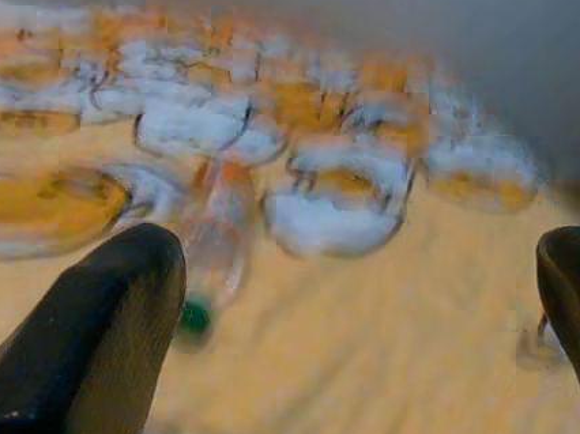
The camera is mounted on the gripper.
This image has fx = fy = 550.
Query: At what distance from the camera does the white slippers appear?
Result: The camera can't see the white slippers from here.
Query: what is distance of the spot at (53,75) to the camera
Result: Approximately 72.1 centimetres.
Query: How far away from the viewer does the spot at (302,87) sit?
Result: I'd say 87.0 centimetres.
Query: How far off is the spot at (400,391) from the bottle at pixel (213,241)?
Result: Roughly 16.4 centimetres in a straight line.
